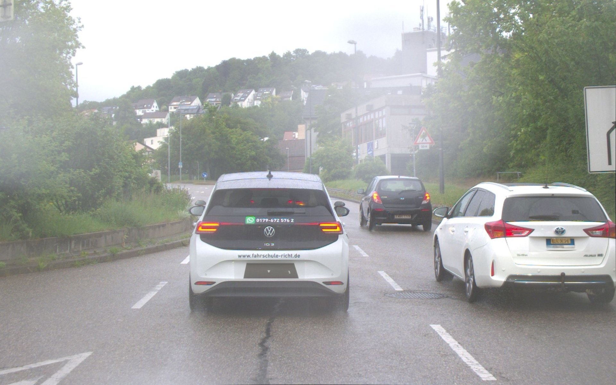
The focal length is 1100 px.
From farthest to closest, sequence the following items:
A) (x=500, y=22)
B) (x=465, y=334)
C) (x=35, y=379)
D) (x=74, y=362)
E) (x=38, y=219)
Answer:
(x=500, y=22) → (x=38, y=219) → (x=465, y=334) → (x=74, y=362) → (x=35, y=379)

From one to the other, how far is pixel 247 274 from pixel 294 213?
0.78 meters

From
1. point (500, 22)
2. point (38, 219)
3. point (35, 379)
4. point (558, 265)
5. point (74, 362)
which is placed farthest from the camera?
point (500, 22)

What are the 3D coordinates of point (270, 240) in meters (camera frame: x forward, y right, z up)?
(11.27, -0.36, -0.53)

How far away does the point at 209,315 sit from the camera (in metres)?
11.4

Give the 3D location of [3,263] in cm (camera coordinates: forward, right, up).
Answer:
(1624, -447, -109)

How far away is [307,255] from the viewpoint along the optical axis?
11187 millimetres

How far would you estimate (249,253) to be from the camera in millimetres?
11231

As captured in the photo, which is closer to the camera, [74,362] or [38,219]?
[74,362]

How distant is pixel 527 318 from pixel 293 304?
272cm

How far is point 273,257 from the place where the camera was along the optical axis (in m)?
11.2

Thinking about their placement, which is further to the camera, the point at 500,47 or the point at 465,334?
the point at 500,47

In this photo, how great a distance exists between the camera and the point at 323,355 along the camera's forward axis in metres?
9.51

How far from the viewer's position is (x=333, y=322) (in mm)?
11432

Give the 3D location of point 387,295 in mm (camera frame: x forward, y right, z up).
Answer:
(13987, 1040, -1357)

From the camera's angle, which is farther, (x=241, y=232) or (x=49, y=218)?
(x=49, y=218)

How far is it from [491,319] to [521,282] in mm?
533

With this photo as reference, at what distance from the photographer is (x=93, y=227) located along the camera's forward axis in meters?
19.1

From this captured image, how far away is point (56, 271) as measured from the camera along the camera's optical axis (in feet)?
54.1

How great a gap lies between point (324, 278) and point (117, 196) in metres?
11.1

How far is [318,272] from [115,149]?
11146 mm

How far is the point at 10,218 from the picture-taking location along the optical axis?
1728 cm

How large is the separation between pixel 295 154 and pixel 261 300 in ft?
5.00
